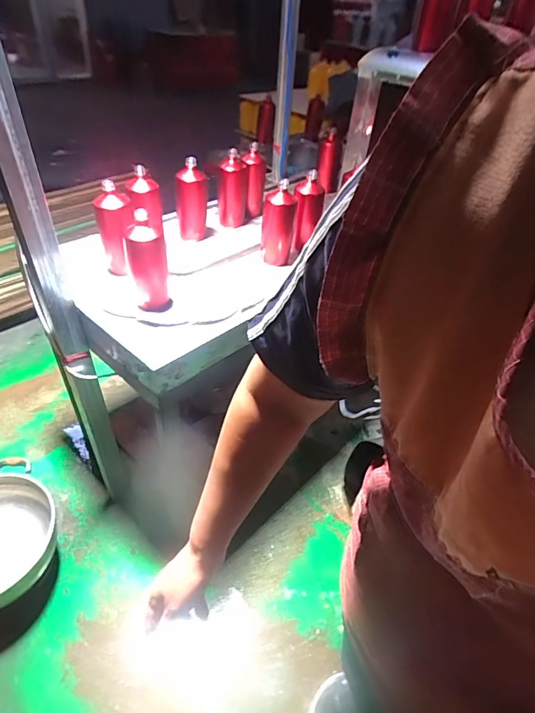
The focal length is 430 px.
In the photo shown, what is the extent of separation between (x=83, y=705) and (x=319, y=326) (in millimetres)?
1126

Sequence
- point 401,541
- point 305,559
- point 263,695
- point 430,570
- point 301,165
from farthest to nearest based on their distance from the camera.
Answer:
point 301,165 → point 305,559 → point 263,695 → point 401,541 → point 430,570

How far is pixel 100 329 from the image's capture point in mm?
882

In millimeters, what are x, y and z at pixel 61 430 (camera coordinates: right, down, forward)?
(-691, 247, 1445)

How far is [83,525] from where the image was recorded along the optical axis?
48.11 inches

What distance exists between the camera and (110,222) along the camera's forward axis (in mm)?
952

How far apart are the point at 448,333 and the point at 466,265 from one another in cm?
3.3

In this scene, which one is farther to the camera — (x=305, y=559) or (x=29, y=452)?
(x=29, y=452)

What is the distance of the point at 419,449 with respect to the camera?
26.2cm

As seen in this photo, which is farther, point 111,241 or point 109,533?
point 109,533

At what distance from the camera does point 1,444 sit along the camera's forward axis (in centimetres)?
142.1

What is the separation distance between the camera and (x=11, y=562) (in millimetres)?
1012

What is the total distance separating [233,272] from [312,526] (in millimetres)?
769

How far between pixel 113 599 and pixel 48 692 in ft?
0.693

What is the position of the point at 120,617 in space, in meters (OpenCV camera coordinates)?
(-0.366, 0.648, 1.071)

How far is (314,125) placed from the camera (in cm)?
201.5

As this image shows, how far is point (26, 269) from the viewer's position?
0.828 meters

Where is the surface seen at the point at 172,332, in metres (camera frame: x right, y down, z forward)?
(-0.198, -0.049, 0.903)

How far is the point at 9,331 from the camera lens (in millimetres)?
1801

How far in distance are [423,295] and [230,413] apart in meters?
0.272

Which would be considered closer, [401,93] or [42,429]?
[401,93]

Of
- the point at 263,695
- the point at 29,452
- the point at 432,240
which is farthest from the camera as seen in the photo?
the point at 29,452

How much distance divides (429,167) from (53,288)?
836 mm
